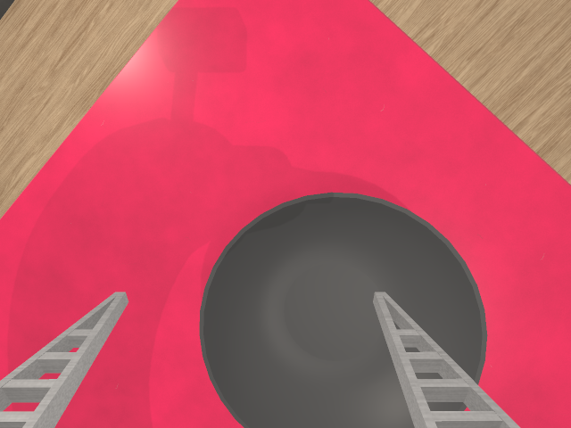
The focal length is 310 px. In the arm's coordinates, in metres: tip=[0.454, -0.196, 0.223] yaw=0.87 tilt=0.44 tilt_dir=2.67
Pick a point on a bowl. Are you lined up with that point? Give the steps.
Bowl: at (321, 316)
Where the gripper would land: (288, 241)
Offset right in the picture ≈ 0.025 m
Offset up in the picture ≈ -0.062 m
Picture right, in the arm's axes = (cos(yaw), sin(yaw)) = (cos(0.87), sin(0.87)) = (0.645, 0.764)
Picture up, in the arm's axes = (-sin(yaw), cos(yaw)) = (-0.764, 0.645)
Move = offset right × picture right + offset up × picture up = 0.025 × (0.645, 0.764) + (-0.062) × (-0.764, 0.645) = (0.063, -0.021) m
Target = tip + move = (0.454, -0.196) + (0.063, -0.021) = (0.517, -0.217) m
Distance to move = √(0.063² + (-0.021)²) = 0.066 m
Lined up (within 0.02 m)? 0.066 ≥ 0.02, so no
